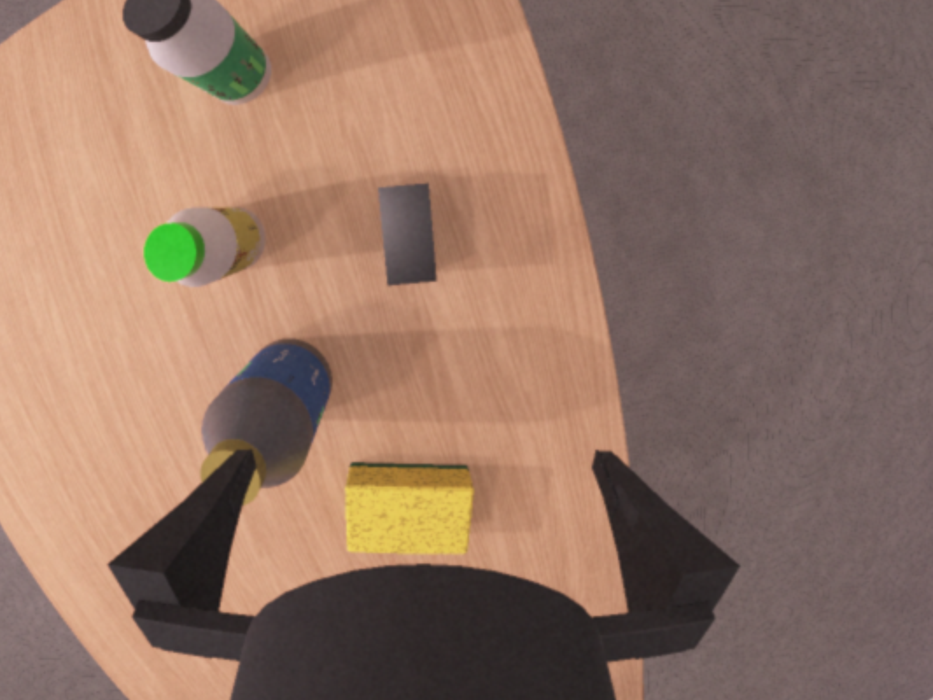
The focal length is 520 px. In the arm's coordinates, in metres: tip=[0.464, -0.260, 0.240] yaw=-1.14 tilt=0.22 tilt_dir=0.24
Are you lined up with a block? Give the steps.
Block: pixel (406, 233)
Spot straight below the gripper: (411, 321)
Error right in the picture ≈ -0.003 m
Error up in the picture ≈ 0.063 m
Picture right, in the arm's axes = (cos(yaw), sin(yaw)) = (cos(-1.14), sin(-1.14)) = (0.418, -0.909)
Picture up, in the arm's axes = (-sin(yaw), cos(yaw)) = (0.909, 0.418)
Move = error right × picture right + error up × picture up = -0.003 × (0.418, -0.909) + 0.063 × (0.909, 0.418) = (0.056, 0.029) m
New position = tip + move = (0.464, -0.260) + (0.056, 0.029) = (0.520, -0.231) m
Length of the move = √(0.056² + 0.029²) = 0.063 m
Lined up (within 0.02 m)? 0.063 ≥ 0.02, so no
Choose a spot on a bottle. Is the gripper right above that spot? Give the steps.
Bottle: pixel (268, 413)
Spot straight below the gripper: (411, 321)
Error right in the picture ≈ -0.074 m
Error up in the picture ≈ -0.022 m
Picture right, in the arm's axes = (cos(yaw), sin(yaw)) = (cos(-1.14), sin(-1.14)) = (0.418, -0.909)
Picture up, in the arm's axes = (-sin(yaw), cos(yaw)) = (0.909, 0.418)
Move = error right × picture right + error up × picture up = -0.074 × (0.418, -0.909) + (-0.022) × (0.909, 0.418) = (-0.051, 0.058) m
New position = tip + move = (0.464, -0.260) + (-0.051, 0.058) = (0.413, -0.202) m
Length of the move = √((-0.051)² + 0.058²) = 0.077 m
Lined up (within 0.02 m)? 0.077 ≥ 0.02, so no
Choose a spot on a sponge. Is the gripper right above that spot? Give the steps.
Sponge: pixel (408, 508)
Spot straight below the gripper: (411, 321)
Error right in the picture ≈ -0.003 m
Error up in the picture ≈ -0.126 m
Picture right, in the arm's axes = (cos(yaw), sin(yaw)) = (cos(-1.14), sin(-1.14)) = (0.418, -0.909)
Picture up, in the arm's axes = (-sin(yaw), cos(yaw)) = (0.909, 0.418)
Move = error right × picture right + error up × picture up = -0.003 × (0.418, -0.909) + (-0.126) × (0.909, 0.418) = (-0.116, -0.050) m
New position = tip + move = (0.464, -0.260) + (-0.116, -0.050) = (0.348, -0.310) m
Length of the move = √((-0.116)² + (-0.050)²) = 0.126 m
Lined up (within 0.02 m)? 0.126 ≥ 0.02, so no
